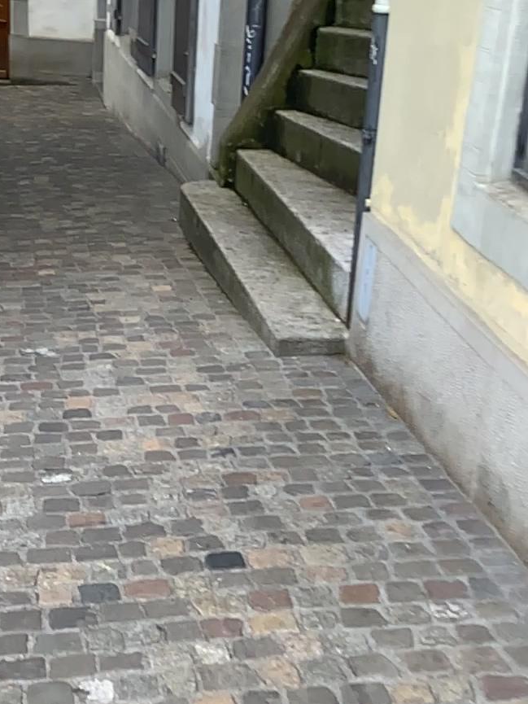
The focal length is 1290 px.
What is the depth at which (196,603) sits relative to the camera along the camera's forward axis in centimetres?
281

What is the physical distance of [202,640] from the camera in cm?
266

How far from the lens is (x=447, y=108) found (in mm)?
3824

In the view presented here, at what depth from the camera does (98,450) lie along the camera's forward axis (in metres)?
3.69

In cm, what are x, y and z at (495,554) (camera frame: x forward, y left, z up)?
(309, -55, -48)

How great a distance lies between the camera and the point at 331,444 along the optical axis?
148 inches

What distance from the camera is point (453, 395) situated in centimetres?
353

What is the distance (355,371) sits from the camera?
440cm

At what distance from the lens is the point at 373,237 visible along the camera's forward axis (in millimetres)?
4019

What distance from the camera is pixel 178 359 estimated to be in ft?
15.1
